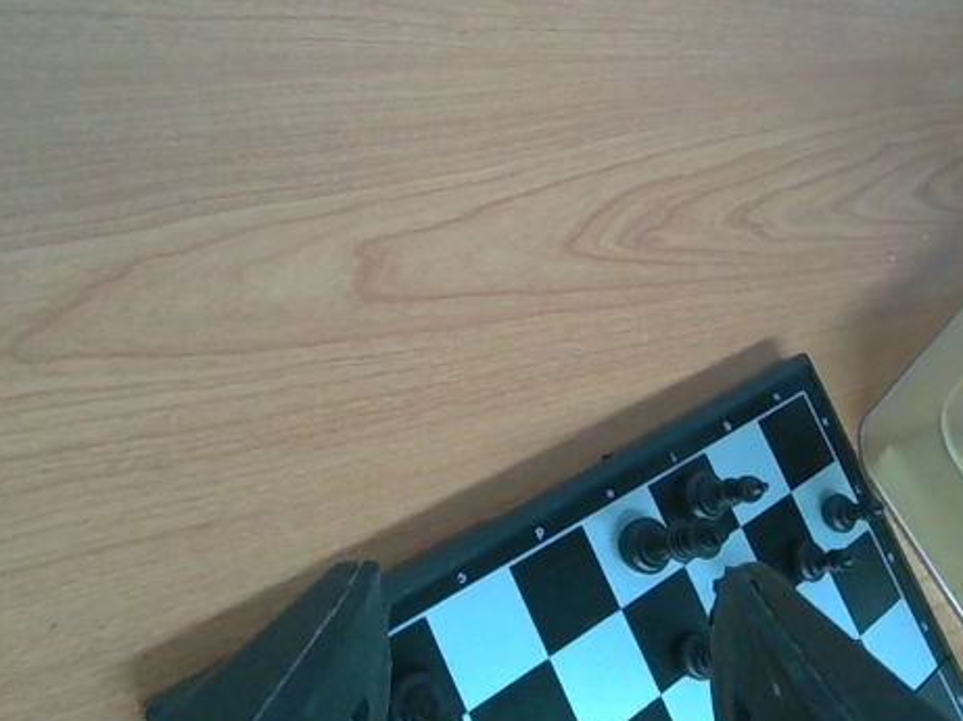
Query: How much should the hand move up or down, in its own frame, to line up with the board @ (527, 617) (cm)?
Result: 12.7 centimetres down
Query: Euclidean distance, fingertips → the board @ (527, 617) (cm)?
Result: About 18.0 centimetres
